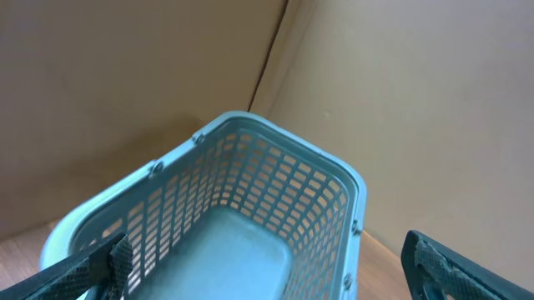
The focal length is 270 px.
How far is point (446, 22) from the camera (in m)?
0.599
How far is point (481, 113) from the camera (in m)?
0.605
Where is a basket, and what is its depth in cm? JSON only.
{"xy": [236, 212], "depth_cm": 66.5}
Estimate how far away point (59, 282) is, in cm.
6.4
